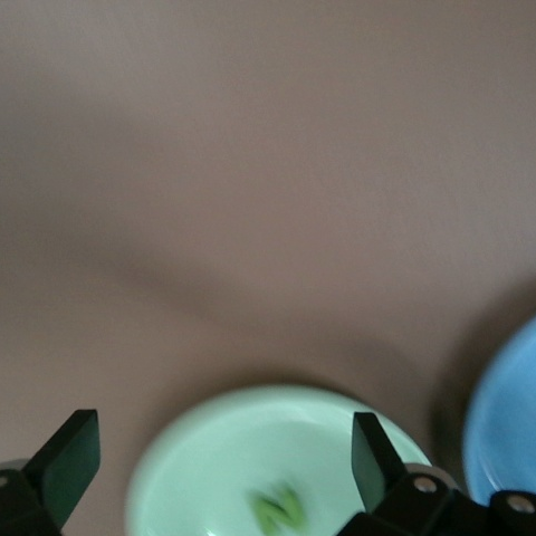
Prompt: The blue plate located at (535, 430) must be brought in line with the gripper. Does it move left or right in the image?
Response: Left.

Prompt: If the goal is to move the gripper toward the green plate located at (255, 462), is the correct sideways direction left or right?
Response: Right.

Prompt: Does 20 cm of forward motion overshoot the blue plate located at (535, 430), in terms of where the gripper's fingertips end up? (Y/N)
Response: Y.

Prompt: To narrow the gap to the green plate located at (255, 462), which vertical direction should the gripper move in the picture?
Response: Down.

